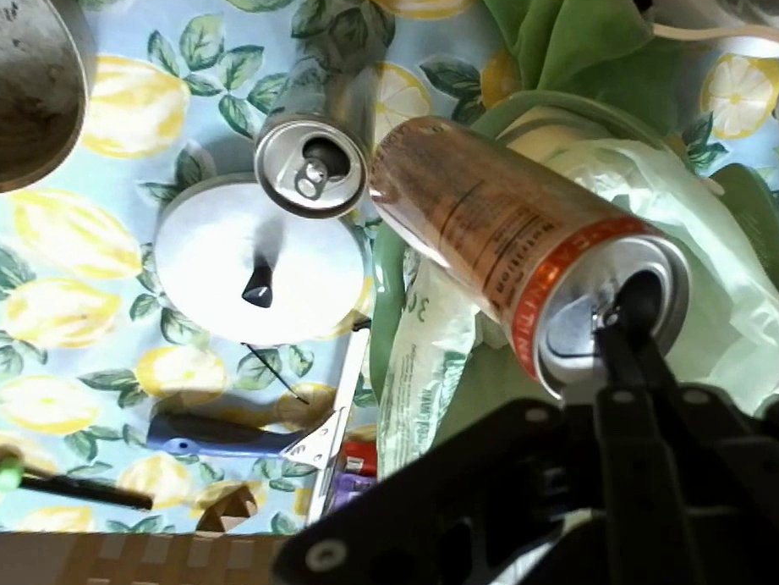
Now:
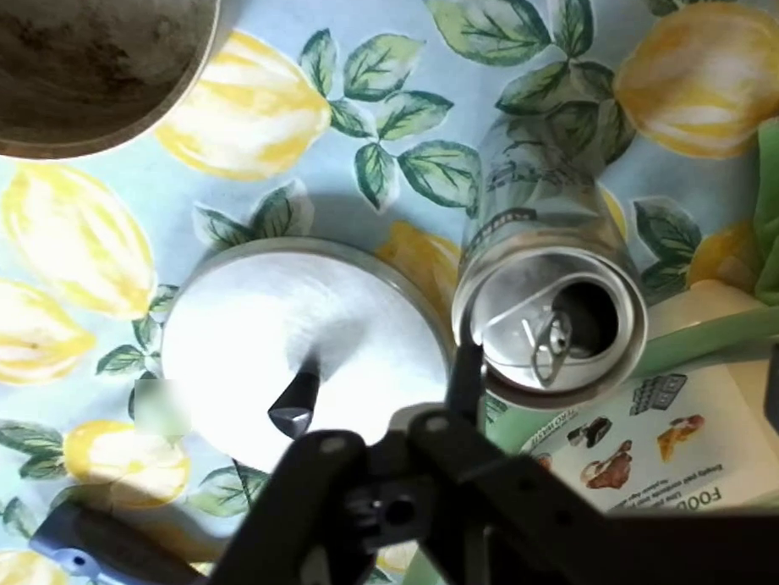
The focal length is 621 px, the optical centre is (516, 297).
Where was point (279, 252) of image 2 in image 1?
[201, 192]
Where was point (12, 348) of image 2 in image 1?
[71, 323]
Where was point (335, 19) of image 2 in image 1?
[157, 21]
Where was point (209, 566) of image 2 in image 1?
[272, 425]
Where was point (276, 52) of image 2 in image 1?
[131, 59]
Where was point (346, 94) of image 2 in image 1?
[191, 69]
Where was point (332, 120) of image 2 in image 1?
[191, 90]
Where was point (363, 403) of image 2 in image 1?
[307, 271]
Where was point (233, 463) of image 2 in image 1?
[249, 349]
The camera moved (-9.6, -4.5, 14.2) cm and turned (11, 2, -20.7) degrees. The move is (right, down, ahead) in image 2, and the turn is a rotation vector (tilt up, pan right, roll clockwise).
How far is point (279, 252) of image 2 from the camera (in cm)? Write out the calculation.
Same point in image 1: (201, 192)
Lens distortion: small
With the camera's turn undone = (201, 192) rotated by (-11, -2, 20.7) degrees = (220, 202)
Shift in x = 220 - 279 = -59 px
Pixels from centre = 220 - 516 = -296 px
Depth = (focal length * move right - pixels from centre * move ahead) / shift = (621 * (-9.6) - (-296) * 14.2) / (-59) = (-5961.6 - (-4203.2)) / (-59) = -1758.4 / (-59) = 29.8 cm
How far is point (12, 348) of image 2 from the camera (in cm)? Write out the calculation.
Same point in image 1: (71, 323)
Lens distortion: small
With the camera's turn undone = (71, 323) rotated by (-11, -2, 20.7) degrees = (36, 275)
Shift in y = 275 - 348 = -73 px
Pixels from centre = 275 - 297 = -22 px
Depth = (focal length * move down - pixels from centre * move ahead) / shift = (621 * (-4.5) - (-22) * 14.2) / (-73) = (-2794.5 - (-312.4)) / (-73) = -2482.1 / (-73) = 34.0 cm
